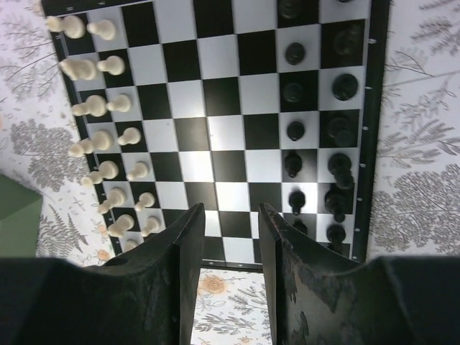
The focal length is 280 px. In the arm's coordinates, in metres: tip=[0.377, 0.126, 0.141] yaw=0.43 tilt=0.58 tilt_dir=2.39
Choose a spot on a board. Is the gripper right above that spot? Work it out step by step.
Board: at (210, 75)
Spot straight below the gripper: (262, 156)
Offset right in the image ~ -0.044 m
Offset up in the image ~ 0.069 m
Image right, in the arm's axes = (cos(yaw), sin(yaw)) = (cos(0.43), sin(0.43)) = (0.909, 0.417)
Image up, in the arm's axes = (-sin(yaw), cos(yaw)) = (-0.417, 0.909)
Move = offset right * image right + offset up * image up = -0.044 * (0.909, 0.417) + 0.069 * (-0.417, 0.909) = (-0.069, 0.044) m
New position = tip + move = (0.377, 0.126) + (-0.069, 0.044) = (0.308, 0.170) m
Length of the move = sqrt((-0.069)**2 + 0.044**2) = 0.082 m
Lined up (within 0.02 m)? 0.082 >= 0.02, so no
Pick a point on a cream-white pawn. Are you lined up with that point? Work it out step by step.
Cream-white pawn: at (104, 29)
Spot straight below the gripper: (262, 156)
Offset right in the image ~ -0.130 m
Offset up in the image ~ 0.107 m
Image right, in the arm's axes = (cos(yaw), sin(yaw)) = (cos(0.43), sin(0.43)) = (0.909, 0.417)
Image up, in the arm's axes = (-sin(yaw), cos(yaw)) = (-0.417, 0.909)
Move = offset right * image right + offset up * image up = -0.130 * (0.909, 0.417) + 0.107 * (-0.417, 0.909) = (-0.163, 0.043) m
New position = tip + move = (0.377, 0.126) + (-0.163, 0.043) = (0.214, 0.169) m
Length of the move = sqrt((-0.163)**2 + 0.043**2) = 0.169 m
Lined up (within 0.02 m)? 0.169 >= 0.02, so no
